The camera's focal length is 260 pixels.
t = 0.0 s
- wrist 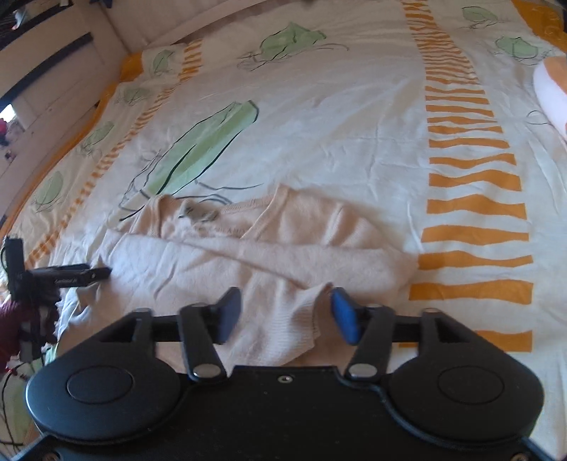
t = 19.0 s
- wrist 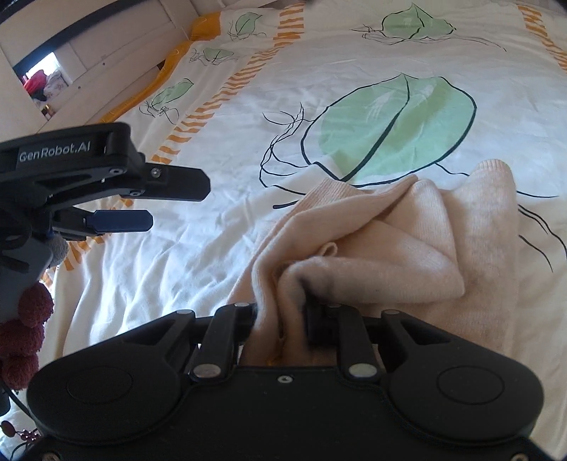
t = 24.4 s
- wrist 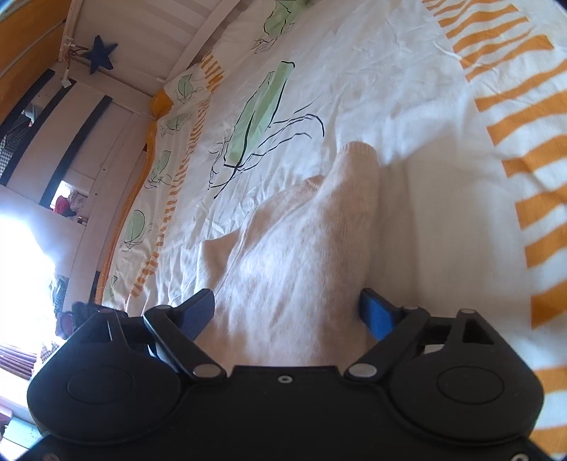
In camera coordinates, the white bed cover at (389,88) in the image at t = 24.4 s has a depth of 22 cm.
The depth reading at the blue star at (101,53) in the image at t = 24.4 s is 93 cm.
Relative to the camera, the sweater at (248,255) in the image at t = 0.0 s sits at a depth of 23 cm.
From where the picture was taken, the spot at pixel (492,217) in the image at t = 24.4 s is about 11 cm away.
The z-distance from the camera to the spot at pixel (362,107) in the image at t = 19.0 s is 34 cm.
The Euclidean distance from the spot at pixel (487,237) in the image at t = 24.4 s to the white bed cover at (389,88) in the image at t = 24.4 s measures 18 cm.
